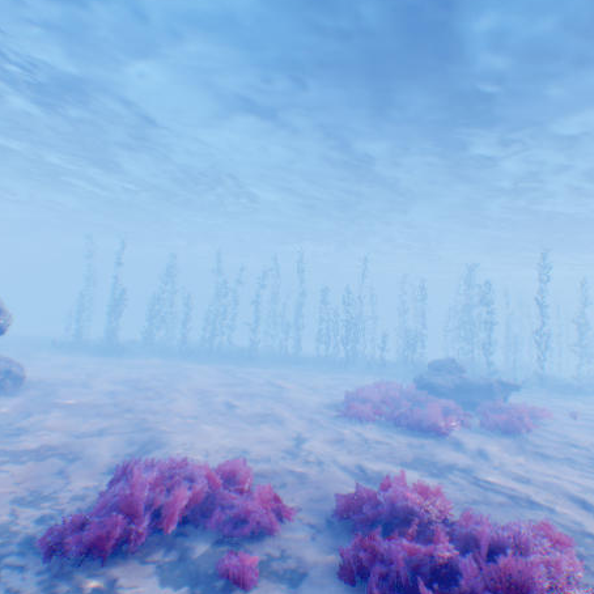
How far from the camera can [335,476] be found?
7750mm

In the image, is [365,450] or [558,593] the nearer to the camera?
[558,593]

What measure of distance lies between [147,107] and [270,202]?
15123 millimetres

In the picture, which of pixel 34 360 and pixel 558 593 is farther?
pixel 34 360

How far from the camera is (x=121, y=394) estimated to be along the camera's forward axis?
14568 mm

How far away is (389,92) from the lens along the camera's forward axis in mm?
16928

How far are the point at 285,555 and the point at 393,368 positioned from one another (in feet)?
88.7

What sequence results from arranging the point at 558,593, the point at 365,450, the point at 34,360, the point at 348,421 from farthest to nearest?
the point at 34,360 > the point at 348,421 > the point at 365,450 > the point at 558,593

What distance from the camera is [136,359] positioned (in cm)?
2577

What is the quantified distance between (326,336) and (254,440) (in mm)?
22088

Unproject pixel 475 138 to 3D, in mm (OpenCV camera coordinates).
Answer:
(9070, -8065, 19860)

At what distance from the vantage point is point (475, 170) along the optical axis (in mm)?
23851

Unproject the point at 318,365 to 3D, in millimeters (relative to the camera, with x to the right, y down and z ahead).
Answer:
(1641, 4657, 29173)

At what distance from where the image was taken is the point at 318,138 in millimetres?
22105

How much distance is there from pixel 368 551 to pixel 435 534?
2.52 ft

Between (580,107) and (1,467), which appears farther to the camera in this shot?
(580,107)

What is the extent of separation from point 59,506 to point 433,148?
71.0 feet

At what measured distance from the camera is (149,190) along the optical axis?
35.7 metres

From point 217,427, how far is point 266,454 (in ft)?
8.00

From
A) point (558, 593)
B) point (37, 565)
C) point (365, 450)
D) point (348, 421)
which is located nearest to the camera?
point (558, 593)

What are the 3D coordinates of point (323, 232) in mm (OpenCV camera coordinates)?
(3065, -7042, 44550)

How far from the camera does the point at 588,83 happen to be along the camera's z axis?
14.4 meters

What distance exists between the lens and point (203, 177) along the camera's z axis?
30.8 m
